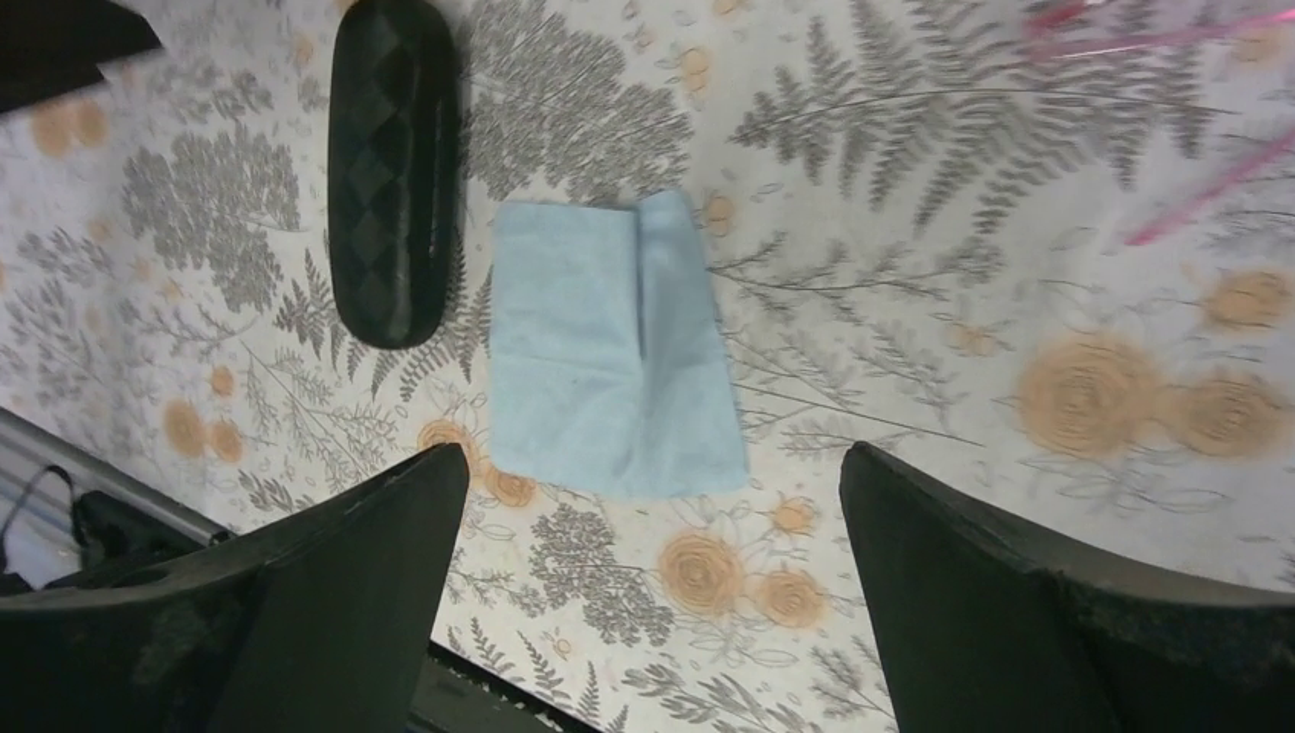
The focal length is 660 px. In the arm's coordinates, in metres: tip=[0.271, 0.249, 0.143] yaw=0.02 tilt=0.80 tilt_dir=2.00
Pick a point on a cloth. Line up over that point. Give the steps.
Cloth: pixel (611, 359)
Where the gripper would land: (781, 369)
Gap right in the image ≈ -0.077 m
Gap up in the image ≈ 0.001 m
Image right, in the arm's axes = (cos(yaw), sin(yaw)) = (cos(0.02), sin(0.02)) = (1.000, 0.020)
Image up, in the arm's axes = (-sin(yaw), cos(yaw)) = (-0.020, 1.000)
Move = gap right × image right + gap up × image up = -0.077 × (1.000, 0.020) + 0.001 × (-0.020, 1.000) = (-0.077, -0.001) m
New position = tip + move = (0.271, 0.249) + (-0.077, -0.001) = (0.194, 0.248) m
Length of the move = √((-0.077)² + (-0.001)²) = 0.077 m
Lined up to begin with (within 0.02 m)? 0.077 ≥ 0.02, so no
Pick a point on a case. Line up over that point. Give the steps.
Case: pixel (393, 168)
Where the gripper would land: (781, 369)
Gap right in the image ≈ -0.170 m
Gap up in the image ≈ 0.088 m
Image right, in the arm's axes = (cos(yaw), sin(yaw)) = (cos(0.02), sin(0.02)) = (1.000, 0.020)
Image up, in the arm's axes = (-sin(yaw), cos(yaw)) = (-0.020, 1.000)
Move = gap right × image right + gap up × image up = -0.170 × (1.000, 0.020) + 0.088 × (-0.020, 1.000) = (-0.172, 0.085) m
New position = tip + move = (0.271, 0.249) + (-0.172, 0.085) = (0.099, 0.334) m
Length of the move = √((-0.172)² + 0.085²) = 0.192 m
Lined up to begin with (within 0.02 m)? 0.192 ≥ 0.02, so no
